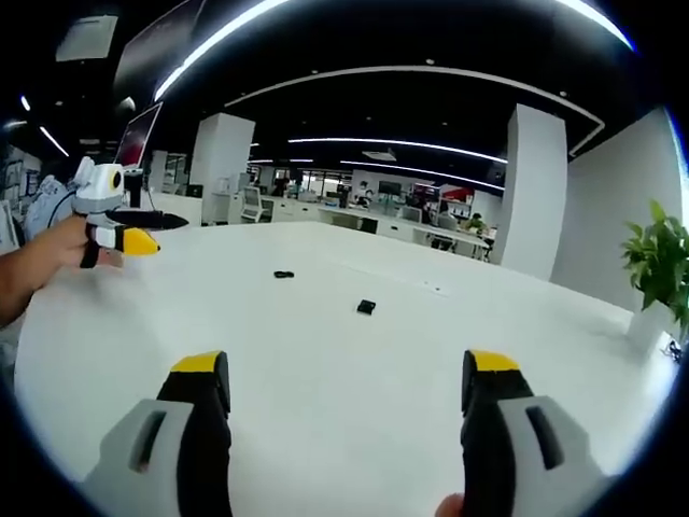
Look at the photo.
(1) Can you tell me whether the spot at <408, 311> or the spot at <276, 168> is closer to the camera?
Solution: The spot at <408, 311>, I think.
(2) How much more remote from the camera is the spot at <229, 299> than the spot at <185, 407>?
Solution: It's 21.1cm farther away.
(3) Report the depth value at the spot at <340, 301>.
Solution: 32.2cm, roughly.
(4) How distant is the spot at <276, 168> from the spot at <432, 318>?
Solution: Just about 570.1cm.
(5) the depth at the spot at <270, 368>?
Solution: About 16.4cm.
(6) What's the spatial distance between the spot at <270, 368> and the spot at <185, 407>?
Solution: My estimate is 11.9cm.
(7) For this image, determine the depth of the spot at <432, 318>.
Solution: 30.3cm or so.
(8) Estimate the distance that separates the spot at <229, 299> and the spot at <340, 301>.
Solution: Roughly 15.4cm in a straight line.
